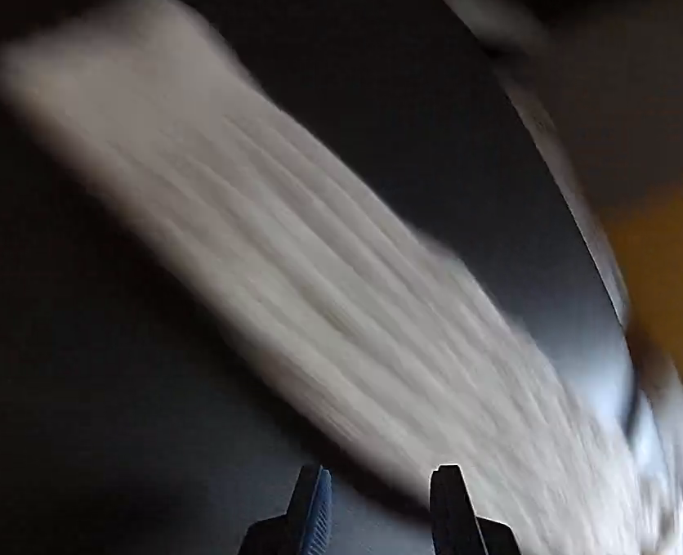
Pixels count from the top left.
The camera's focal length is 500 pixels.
Operator: From the camera, how far is the spot at (x=415, y=37) (millimetres)? A rough figure will do. Just the number.
Robot: 349
Operator: Report the depth value at the spot at (x=122, y=439). Answer in millimetres. A rough figure will do. Just the number.
Robot: 117
Operator: Check whether the distance from the camera to the spot at (x=488, y=481) exceeds 90 mm. Yes or no?
Robot: Yes.
Operator: How far off is the spot at (x=122, y=439) from the spot at (x=87, y=6) (millimetres)? A rough figure will do. Just the number.
Robot: 159
Operator: Distance from camera: which is greater, the spot at (x=662, y=154) or the spot at (x=213, y=501)?
Robot: spot at (x=662, y=154)
Operator: The spot at (x=213, y=501) and the spot at (x=430, y=549): distance (millimetres)? A rough figure will do. Just the number.
Robot: 96
